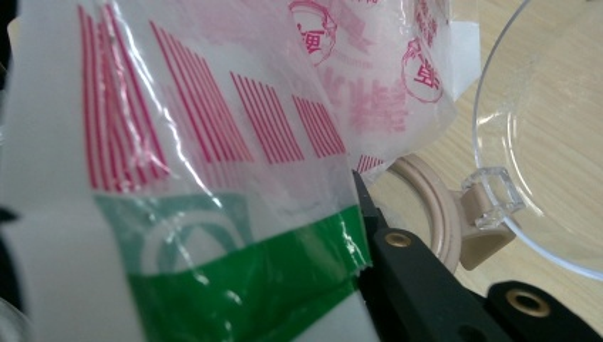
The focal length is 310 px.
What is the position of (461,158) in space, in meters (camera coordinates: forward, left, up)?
(0.240, -0.125, 0.009)

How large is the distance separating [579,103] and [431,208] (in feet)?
0.847

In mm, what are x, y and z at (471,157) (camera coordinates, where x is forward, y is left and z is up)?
(240, -133, 10)

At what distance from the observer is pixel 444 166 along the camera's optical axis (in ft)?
0.779

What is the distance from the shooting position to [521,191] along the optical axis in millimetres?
222

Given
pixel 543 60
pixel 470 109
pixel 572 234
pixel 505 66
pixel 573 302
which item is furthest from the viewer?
pixel 543 60

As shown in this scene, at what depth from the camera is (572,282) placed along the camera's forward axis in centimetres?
18.8

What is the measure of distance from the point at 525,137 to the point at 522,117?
0.022 m

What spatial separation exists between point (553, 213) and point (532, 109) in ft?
0.326

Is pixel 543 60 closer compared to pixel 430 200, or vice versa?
pixel 430 200

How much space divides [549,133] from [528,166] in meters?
0.042

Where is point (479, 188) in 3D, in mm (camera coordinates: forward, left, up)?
(111, -65, -7)

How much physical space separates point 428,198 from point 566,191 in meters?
0.182

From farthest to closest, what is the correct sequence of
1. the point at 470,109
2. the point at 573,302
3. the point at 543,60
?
1. the point at 543,60
2. the point at 470,109
3. the point at 573,302

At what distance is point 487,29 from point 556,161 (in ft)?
0.553

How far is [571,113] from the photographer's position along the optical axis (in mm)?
259

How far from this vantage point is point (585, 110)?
25.9 cm

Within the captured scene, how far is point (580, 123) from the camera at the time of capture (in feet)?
0.827

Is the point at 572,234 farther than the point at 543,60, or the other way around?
the point at 543,60

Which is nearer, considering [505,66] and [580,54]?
[505,66]

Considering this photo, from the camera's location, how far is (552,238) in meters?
0.203

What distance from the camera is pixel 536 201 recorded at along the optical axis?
0.714 ft

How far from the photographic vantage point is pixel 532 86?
0.277 metres
